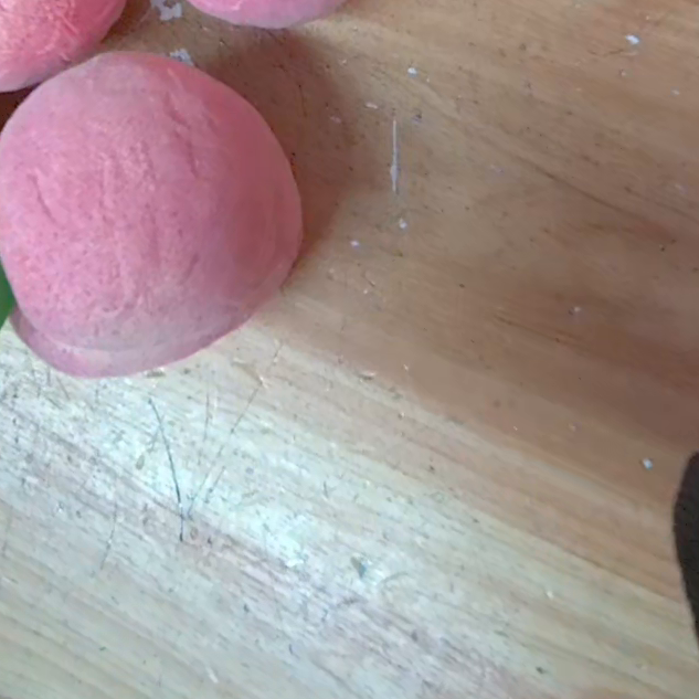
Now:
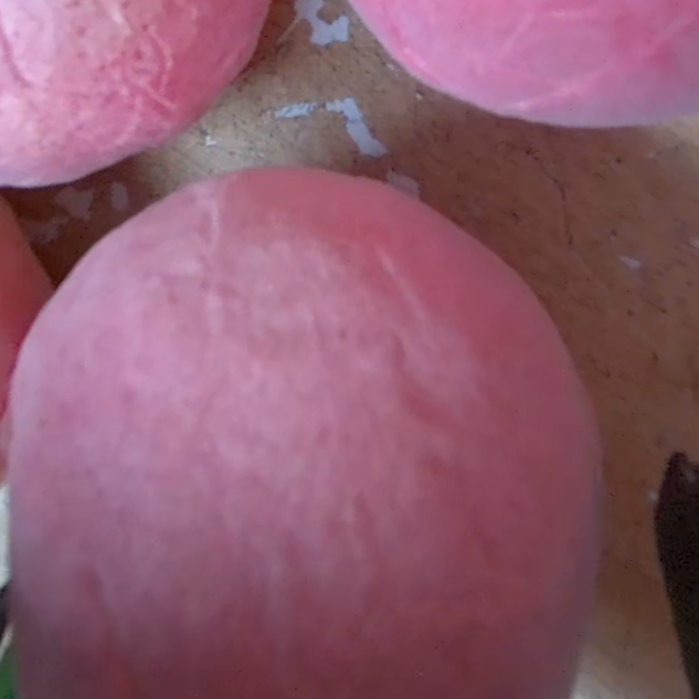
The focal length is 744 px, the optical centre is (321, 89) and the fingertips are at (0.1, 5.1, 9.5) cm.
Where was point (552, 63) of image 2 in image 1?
out of view
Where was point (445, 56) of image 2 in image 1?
out of view
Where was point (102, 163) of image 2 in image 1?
[37, 69]
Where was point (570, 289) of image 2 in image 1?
[305, 139]
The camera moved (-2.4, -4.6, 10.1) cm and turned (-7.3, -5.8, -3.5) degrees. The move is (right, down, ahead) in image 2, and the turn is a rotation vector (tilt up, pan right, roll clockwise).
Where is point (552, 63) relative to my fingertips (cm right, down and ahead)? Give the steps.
Match in image 1: out of view, so can't triangulate
Estimated depth ~ 7.6 cm
Right of the camera = (x - centre x) * depth / focal length = (552 - 321) * 7.6 / 744 = 2.4 cm
Down from the camera = (y - centre y) * depth / focal length = (63 - 89) * 7.6 / 744 = -0.3 cm
Offset = (right, down, depth) - fingertips = (2.4, -0.3, 7.6) - (0.1, 5.1, 9.5) = (2.3, -5.4, -1.9) cm
Between the fingers? no
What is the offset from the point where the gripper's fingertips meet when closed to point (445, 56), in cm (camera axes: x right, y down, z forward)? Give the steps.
Match in image 1: out of view, so can't triangulate
Estimated depth ~ 8.4 cm
Right of the camera = (x - centre x) * depth / focal length = (445 - 321) * 8.4 / 744 = 1.4 cm
Down from the camera = (y - centre y) * depth / focal length = (56 - 89) * 8.4 / 744 = -0.4 cm
Offset = (right, down, depth) - fingertips = (1.4, -0.4, 8.4) - (0.1, 5.1, 9.5) = (1.3, -5.5, -1.1) cm
Between the fingers? no
